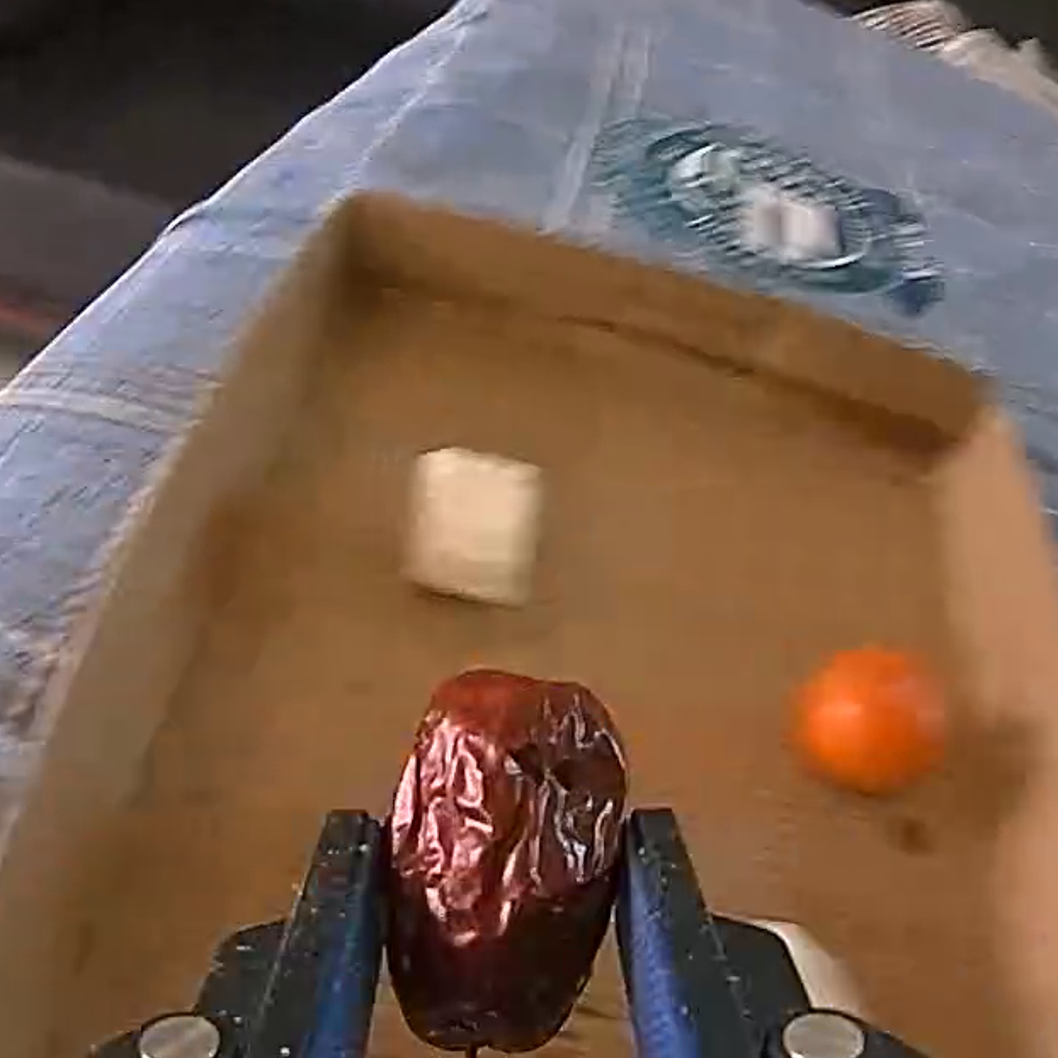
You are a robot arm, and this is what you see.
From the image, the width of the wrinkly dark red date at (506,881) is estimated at 2.6 centimetres.
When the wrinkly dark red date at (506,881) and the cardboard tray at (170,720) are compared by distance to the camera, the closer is the wrinkly dark red date.
